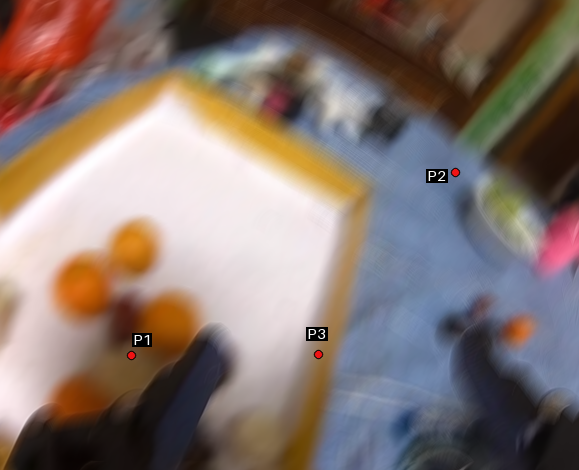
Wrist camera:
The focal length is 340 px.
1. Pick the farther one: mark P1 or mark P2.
mark P2
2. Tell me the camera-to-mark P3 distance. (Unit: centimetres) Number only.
20.6
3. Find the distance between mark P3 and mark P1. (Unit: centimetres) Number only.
11.5
